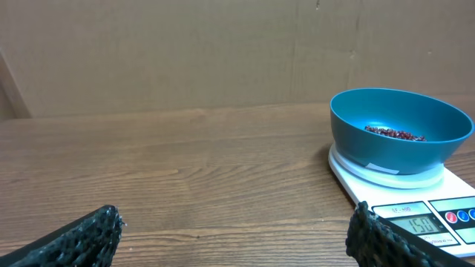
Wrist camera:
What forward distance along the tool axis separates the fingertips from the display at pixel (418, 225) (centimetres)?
12.5 centimetres
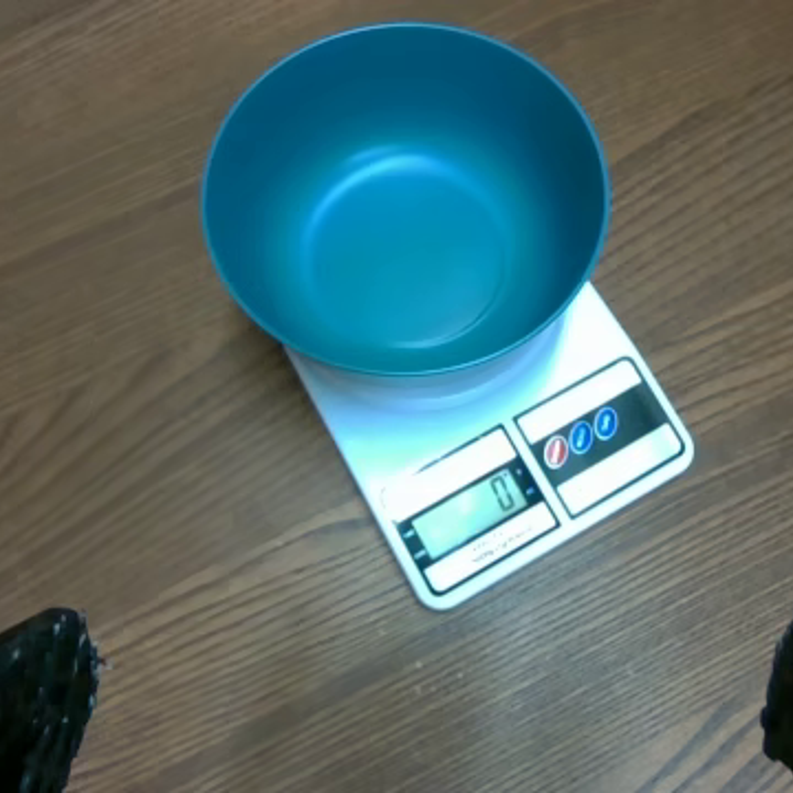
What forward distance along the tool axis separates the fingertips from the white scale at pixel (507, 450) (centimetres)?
22.5 centimetres
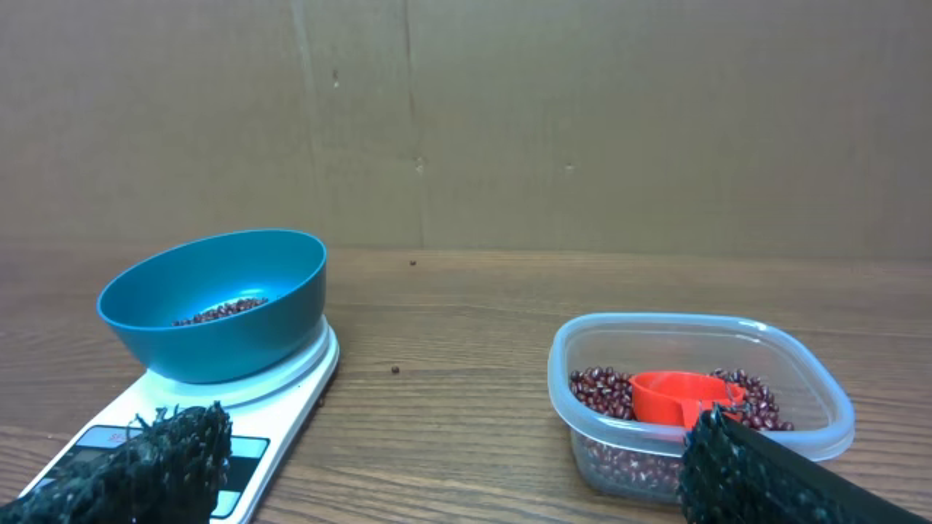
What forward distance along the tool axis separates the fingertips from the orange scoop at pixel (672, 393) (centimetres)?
17.1 centimetres
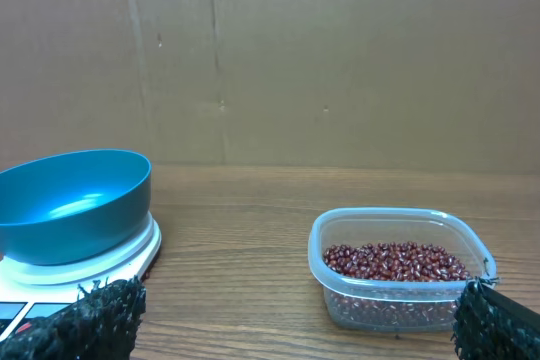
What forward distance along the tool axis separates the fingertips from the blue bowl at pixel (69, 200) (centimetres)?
28.2 centimetres
